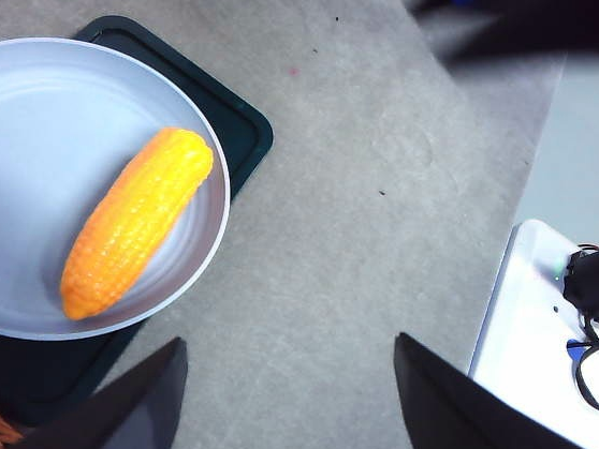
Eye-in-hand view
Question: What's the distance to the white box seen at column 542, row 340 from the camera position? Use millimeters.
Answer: Roughly 430 mm

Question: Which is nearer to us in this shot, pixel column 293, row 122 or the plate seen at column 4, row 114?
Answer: The plate seen at column 4, row 114

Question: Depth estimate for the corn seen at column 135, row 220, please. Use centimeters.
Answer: Roughly 28.8 cm

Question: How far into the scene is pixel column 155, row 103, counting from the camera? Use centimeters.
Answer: Roughly 35.2 cm

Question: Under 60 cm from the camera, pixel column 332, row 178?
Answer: Yes

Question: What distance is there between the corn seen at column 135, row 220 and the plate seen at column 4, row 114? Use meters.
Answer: Roughly 0.126 m

